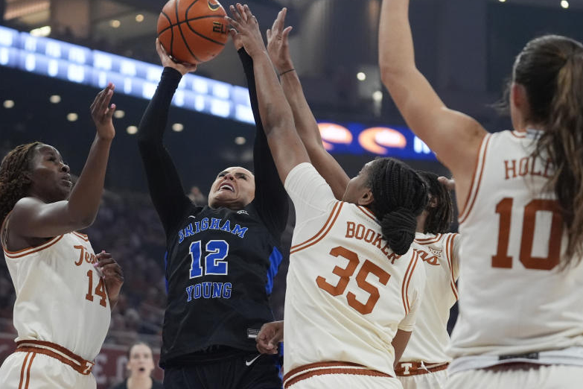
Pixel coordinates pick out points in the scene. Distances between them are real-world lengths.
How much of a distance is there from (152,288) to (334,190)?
58.4ft

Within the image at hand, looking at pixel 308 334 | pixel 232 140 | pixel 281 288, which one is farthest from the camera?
pixel 232 140

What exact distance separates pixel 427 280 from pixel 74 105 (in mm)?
24626

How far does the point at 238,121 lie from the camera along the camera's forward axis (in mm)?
29100

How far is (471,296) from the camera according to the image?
2.79m

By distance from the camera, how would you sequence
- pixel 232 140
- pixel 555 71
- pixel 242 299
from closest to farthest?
pixel 555 71, pixel 242 299, pixel 232 140

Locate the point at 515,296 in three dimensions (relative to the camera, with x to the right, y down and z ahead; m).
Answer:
(0.69, 0.31, 2.69)

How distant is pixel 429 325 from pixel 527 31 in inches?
1228

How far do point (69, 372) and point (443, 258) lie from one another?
212 centimetres

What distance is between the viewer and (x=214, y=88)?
2817 cm

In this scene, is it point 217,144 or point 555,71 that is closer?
point 555,71

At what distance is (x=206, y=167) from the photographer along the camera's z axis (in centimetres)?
3184

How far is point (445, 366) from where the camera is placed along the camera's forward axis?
4.92 meters

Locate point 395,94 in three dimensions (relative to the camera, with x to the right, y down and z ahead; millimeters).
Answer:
(355, -341, 2984)

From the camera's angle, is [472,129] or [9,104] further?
[9,104]

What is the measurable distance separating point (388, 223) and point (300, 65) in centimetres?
3029

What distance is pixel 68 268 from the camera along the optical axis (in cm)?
472

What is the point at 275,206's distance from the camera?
16.0 ft

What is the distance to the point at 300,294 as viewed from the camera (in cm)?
373

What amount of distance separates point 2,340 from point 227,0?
16.5 metres

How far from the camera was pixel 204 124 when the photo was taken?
2985 centimetres

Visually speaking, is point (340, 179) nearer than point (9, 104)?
Yes

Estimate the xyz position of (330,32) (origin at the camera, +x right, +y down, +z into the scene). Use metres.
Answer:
(1.50, -6.15, 33.25)
